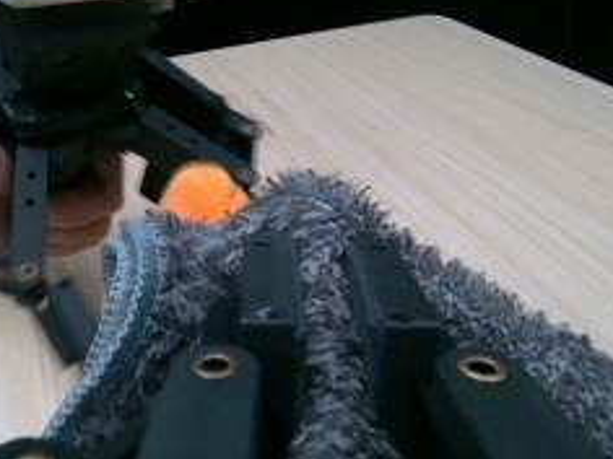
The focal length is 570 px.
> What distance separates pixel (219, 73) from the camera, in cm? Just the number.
56.1
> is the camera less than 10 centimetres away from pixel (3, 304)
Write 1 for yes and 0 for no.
0
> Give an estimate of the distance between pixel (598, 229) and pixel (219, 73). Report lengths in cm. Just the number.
36.5
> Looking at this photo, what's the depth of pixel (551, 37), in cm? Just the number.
152.5
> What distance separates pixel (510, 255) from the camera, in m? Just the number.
0.353
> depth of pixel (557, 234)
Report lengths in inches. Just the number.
14.7
